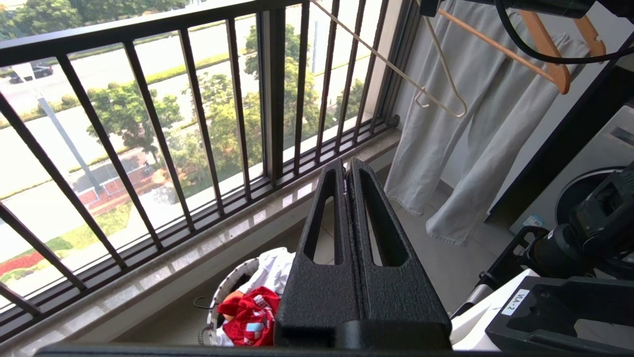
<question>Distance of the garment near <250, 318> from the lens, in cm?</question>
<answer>It's 97.9 cm away.</answer>
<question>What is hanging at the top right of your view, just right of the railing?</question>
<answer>It's a pair of light grey trousers with frayed hems, hanging near some clothes hangers.</answer>
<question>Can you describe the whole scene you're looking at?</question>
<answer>I'm looking at a balcony or laundry area with dark railings along a window, and trees and a road outside below. Clothes hangers and light grey trousers hang on the right, near what looks like a front-loading washing machine. A basket with red and white clothes sits on the floor below the window, and black gripper fingers are in the foreground.</answer>
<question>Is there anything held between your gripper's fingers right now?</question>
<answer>No, nothing</answer>
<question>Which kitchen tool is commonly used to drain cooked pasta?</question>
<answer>A colander</answer>
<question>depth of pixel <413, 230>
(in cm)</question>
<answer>Roughly 177.8 cm.</answer>
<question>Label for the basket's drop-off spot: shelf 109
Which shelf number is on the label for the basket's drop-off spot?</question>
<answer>Shelf 109</answer>
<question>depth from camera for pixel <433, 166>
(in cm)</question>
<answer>It's about 111.1 cm away.</answer>
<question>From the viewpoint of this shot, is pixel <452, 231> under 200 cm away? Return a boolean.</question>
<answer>true</answer>
